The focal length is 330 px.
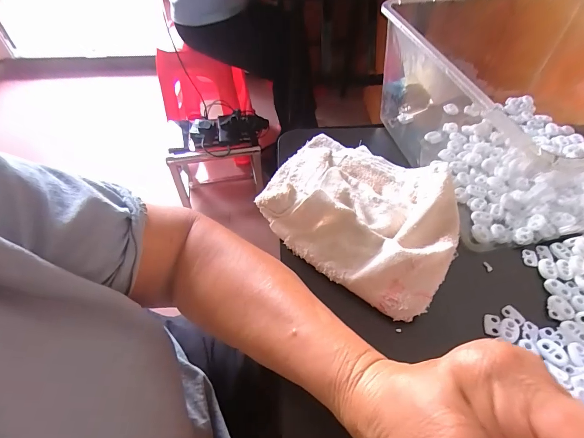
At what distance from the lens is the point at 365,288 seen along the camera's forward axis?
0.294 m

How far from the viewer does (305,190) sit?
1.194 feet

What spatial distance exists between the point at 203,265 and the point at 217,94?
1.357 meters

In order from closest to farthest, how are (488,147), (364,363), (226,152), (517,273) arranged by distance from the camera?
1. (364,363)
2. (517,273)
3. (488,147)
4. (226,152)

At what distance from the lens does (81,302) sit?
0.685 ft

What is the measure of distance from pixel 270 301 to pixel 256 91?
4.491 ft

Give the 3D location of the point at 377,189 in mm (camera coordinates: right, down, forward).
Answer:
(95, -33, 367)

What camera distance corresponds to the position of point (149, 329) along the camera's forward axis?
0.856 ft

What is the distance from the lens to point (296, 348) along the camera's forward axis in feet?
0.695

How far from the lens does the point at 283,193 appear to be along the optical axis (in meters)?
0.330

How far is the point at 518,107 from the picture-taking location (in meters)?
0.498

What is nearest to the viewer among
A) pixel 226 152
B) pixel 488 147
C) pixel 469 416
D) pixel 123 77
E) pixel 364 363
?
pixel 469 416

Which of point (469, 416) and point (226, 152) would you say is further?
point (226, 152)

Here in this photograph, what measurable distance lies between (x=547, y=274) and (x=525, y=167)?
0.476 ft

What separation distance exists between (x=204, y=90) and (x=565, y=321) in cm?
153.4

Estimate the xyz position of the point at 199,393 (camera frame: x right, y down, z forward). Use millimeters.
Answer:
(-96, 181, 341)

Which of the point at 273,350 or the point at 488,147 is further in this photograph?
the point at 488,147

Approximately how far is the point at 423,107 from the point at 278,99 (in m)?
1.015

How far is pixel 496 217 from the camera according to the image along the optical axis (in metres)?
0.363

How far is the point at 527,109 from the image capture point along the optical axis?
491mm

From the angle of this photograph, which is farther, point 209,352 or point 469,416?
point 209,352

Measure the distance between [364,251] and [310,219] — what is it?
0.194ft

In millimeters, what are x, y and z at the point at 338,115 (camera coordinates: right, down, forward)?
(218, -481, 1536)
